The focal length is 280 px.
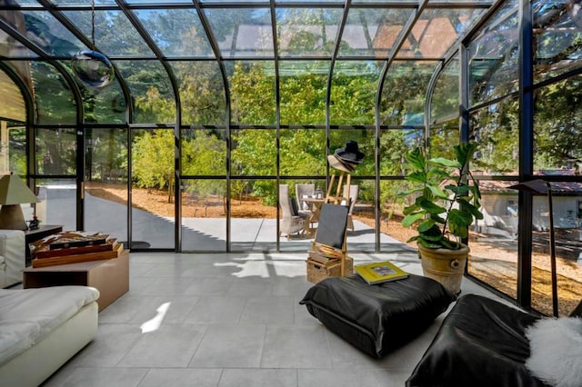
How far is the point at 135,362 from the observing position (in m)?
2.23

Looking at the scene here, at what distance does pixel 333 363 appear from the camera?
7.30 ft

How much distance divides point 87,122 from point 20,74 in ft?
4.06

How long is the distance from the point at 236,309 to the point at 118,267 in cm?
152

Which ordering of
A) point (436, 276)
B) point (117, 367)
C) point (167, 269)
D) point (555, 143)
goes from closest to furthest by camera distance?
1. point (117, 367)
2. point (555, 143)
3. point (436, 276)
4. point (167, 269)

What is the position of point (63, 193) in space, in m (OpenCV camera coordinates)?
(-4.41, 0.01, 5.51)

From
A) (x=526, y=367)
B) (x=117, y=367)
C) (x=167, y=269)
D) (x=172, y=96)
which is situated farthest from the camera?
(x=172, y=96)

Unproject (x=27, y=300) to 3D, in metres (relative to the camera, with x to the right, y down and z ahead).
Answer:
(-1.99, 0.81, 2.15)

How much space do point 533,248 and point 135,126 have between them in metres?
6.50

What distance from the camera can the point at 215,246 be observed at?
5641 mm

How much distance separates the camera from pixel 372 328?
2.21 metres

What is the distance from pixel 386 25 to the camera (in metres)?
4.46

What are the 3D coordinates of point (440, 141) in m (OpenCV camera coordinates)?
(2.75, -0.96, 5.23)

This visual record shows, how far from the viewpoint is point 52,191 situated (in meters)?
5.48

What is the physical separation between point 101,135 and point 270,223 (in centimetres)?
373

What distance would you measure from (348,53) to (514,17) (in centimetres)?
229

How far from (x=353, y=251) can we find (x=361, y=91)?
3149mm

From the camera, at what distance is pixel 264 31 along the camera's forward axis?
454 centimetres

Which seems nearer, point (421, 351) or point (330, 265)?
point (421, 351)

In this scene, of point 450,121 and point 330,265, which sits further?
point 450,121

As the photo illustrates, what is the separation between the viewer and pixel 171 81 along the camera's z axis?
5305 mm

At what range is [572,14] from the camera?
9.34ft

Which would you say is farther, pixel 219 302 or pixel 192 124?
pixel 192 124
